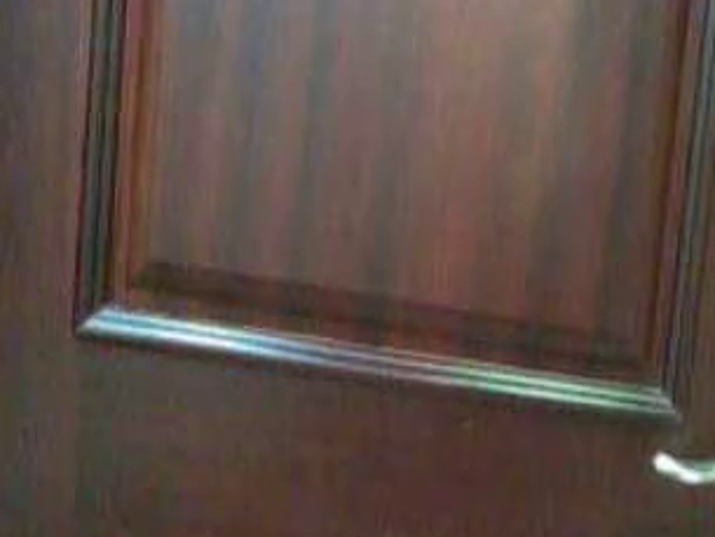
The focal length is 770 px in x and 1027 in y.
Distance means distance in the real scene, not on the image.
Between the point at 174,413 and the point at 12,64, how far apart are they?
0.20m

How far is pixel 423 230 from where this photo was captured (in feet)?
1.78

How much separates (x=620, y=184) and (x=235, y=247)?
27.4cm

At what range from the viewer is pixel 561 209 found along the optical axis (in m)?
0.54

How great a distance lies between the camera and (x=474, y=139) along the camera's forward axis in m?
0.54

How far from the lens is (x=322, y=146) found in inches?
21.65

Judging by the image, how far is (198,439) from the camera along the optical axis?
21.70 inches

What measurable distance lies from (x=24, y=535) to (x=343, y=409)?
0.23 meters

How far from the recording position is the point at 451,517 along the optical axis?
53.7 cm

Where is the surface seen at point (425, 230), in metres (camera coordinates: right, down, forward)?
(0.050, -0.019, 0.544)

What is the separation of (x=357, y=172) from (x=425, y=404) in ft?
0.43

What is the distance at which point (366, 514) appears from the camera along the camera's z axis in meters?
0.54

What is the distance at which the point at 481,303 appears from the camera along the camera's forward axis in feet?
1.77

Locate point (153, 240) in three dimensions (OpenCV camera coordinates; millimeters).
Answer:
(-138, -13, 556)

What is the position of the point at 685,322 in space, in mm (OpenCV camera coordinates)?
(240, 28, 528)

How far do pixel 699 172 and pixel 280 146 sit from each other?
29.9cm

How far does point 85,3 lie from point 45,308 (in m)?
0.16

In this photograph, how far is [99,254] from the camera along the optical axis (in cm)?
55.8
